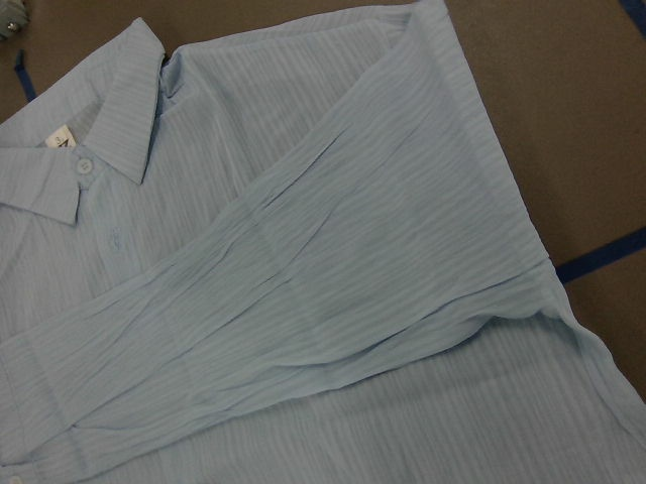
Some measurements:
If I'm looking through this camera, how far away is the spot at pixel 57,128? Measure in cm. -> 38.2 cm
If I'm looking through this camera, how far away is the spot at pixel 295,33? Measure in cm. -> 32.2 cm
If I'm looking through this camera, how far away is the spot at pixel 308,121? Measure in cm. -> 31.2 cm
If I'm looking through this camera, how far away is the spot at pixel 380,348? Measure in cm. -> 27.9 cm
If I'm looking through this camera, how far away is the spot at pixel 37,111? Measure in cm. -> 39.1 cm
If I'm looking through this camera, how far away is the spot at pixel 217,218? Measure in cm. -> 32.6 cm
